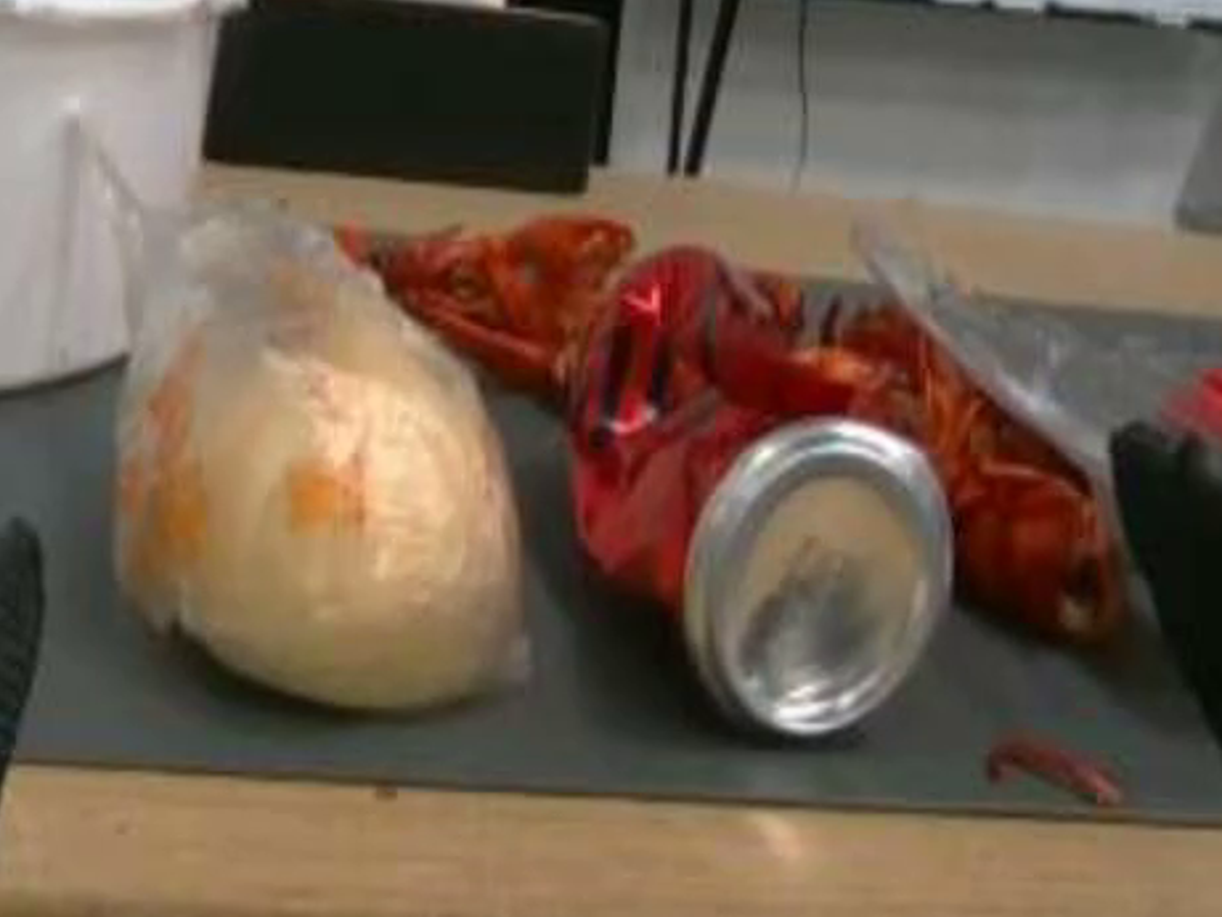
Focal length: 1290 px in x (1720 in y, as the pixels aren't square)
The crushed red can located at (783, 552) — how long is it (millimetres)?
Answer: 113 mm
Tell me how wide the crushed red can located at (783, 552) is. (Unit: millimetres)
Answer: 54 mm
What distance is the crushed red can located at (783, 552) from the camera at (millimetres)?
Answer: 242 mm
